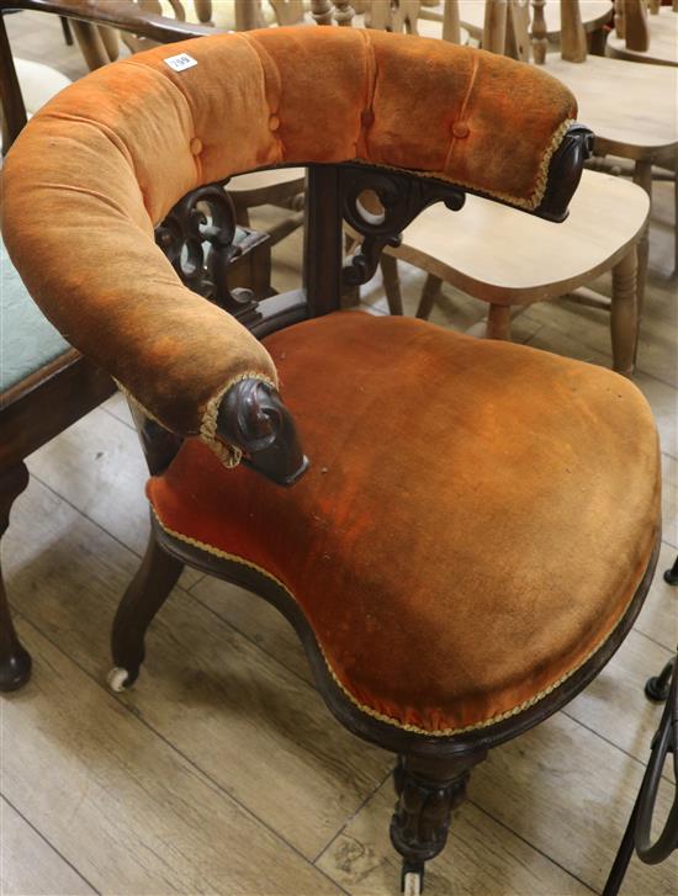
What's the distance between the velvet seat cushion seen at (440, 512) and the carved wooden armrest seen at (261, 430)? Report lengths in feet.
Roughly 1.0 feet
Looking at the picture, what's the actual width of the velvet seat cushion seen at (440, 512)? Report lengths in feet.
Roughly 1.7 feet
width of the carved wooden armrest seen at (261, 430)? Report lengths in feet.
Roughly 0.2 feet
